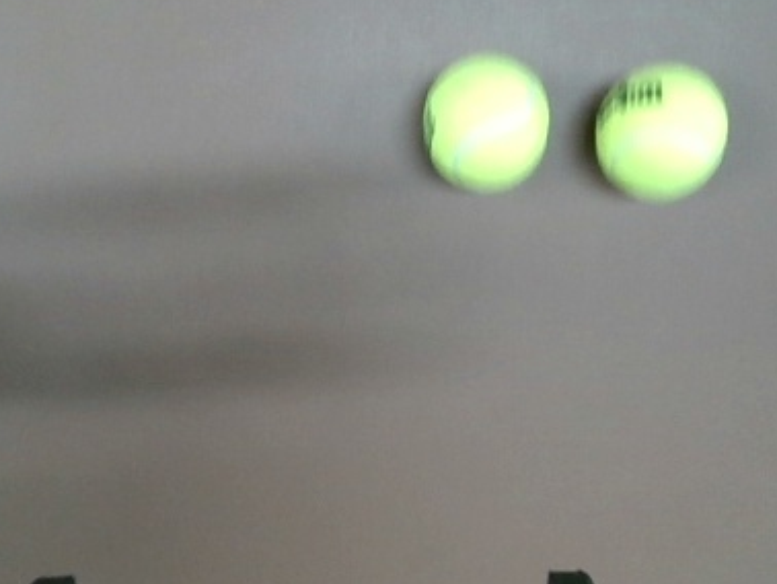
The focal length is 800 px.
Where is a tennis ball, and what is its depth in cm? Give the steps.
Location: (488, 105)
Edges: (486, 54), (486, 192)
Size in pixels = 192 − 54 = 138 px
True size ≈ 7.2 cm
Distance from the camera = focal length × true size ÷ size in pixels = 800 × 7.2 ÷ 138 = 41.7 cm
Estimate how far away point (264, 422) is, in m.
0.502
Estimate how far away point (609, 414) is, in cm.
50.3
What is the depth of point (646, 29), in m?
0.451
